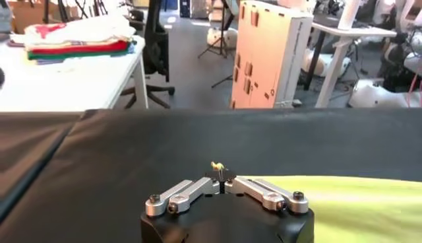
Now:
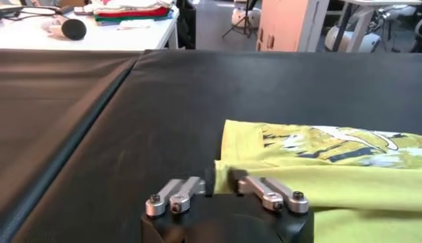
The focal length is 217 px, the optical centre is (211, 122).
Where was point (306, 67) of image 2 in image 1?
[308, 139]
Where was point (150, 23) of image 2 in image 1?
[105, 61]
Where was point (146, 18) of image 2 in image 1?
[99, 54]
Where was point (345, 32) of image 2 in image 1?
[320, 55]
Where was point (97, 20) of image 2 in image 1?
[31, 58]
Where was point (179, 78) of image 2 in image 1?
[126, 173]
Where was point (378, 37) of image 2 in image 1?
[349, 59]
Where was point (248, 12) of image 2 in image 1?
[223, 32]
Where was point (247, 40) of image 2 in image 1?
[224, 60]
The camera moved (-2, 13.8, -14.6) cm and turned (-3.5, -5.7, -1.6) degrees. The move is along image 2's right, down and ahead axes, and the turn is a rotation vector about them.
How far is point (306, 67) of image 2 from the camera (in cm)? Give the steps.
In image 1: (308, 139)
Lens distortion: small
With the camera's turn undone = (308, 139) rotated by (3.5, 5.7, 1.6) degrees = (334, 129)
Shift in y = 129 - 67 = 62 px
Pixels from centre = 129 - 122 = 7 px
Depth = (focal length * move down - pixels from centre * move ahead) / shift = (217 * 13.8 - 7 * (-14.6)) / 62 = (2994.6 - (-102.2)) / 62 = 3096.8 / 62 = 49.9 cm
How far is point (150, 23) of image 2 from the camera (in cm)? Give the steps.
In image 1: (105, 61)
Lens distortion: small
With the camera's turn undone = (105, 61) rotated by (3.5, 5.7, 1.6) degrees = (131, 47)
Shift in y = 47 - 23 = 24 px
Pixels from centre = 47 - 122 = -75 px
Depth = (focal length * move down - pixels from centre * move ahead) / shift = (217 * 13.8 - (-75) * (-14.6)) / 24 = (2994.6 - 1095) / 24 = 1899.6 / 24 = 79.1 cm
